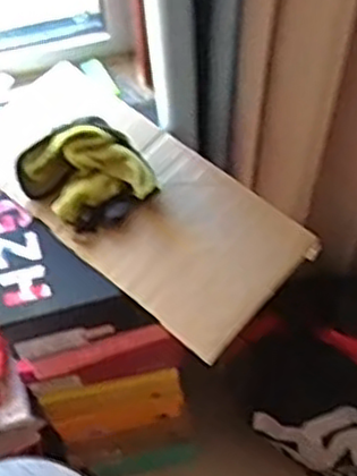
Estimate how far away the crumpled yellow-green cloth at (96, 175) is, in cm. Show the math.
Endpoints: (48, 133), (120, 221)
Actual span ≈ 12.7 cm
Span in the image = √((120 - 48)² + (221 - 133)²) = 114 px
Focal length ≈ 780 px
Distance = focal length · actual span / span in the image = 780 · 12.7 / 114 = 86.9 cm
